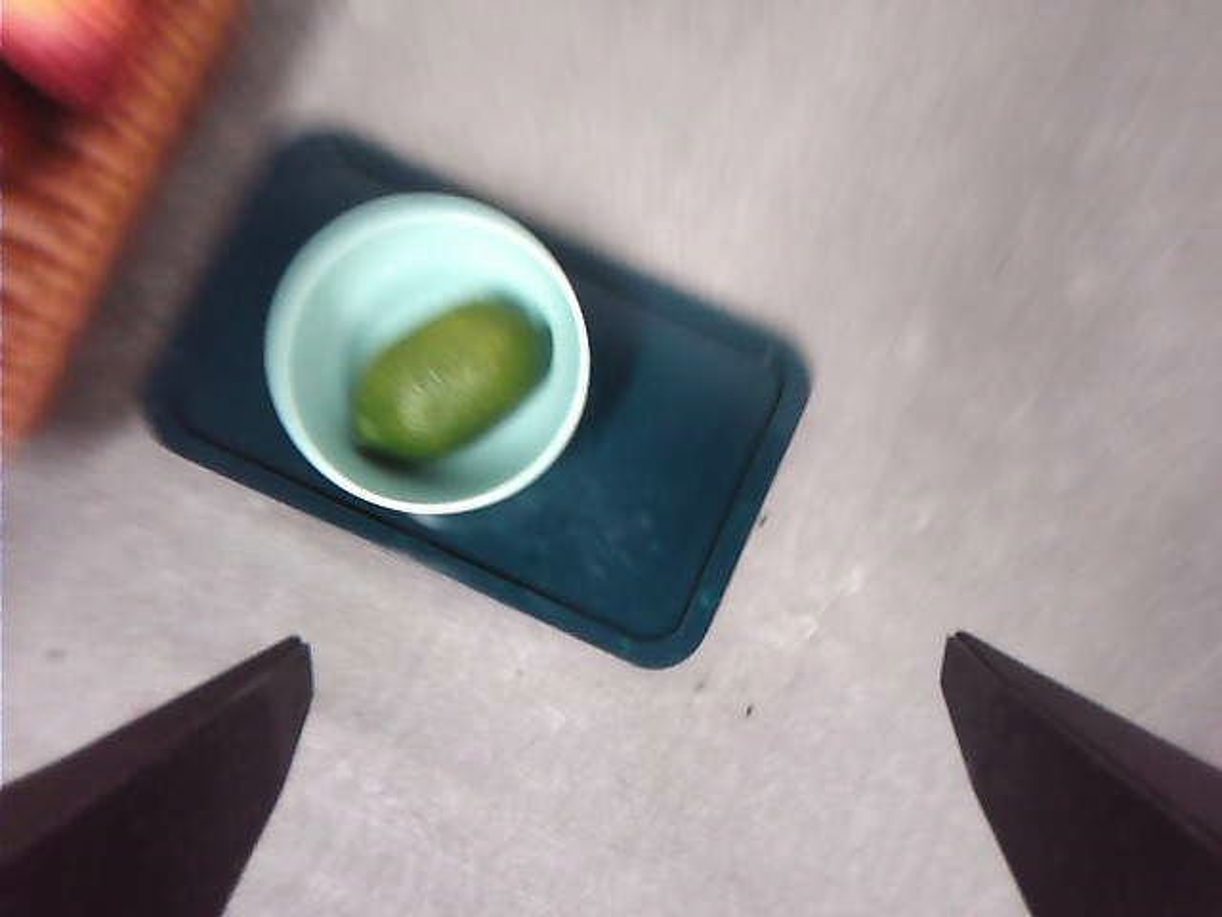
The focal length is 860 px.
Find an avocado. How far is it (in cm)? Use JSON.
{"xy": [451, 379], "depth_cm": 33.4}
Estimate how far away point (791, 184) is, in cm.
41.1
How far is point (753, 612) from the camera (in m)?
0.39
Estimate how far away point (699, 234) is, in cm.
40.5
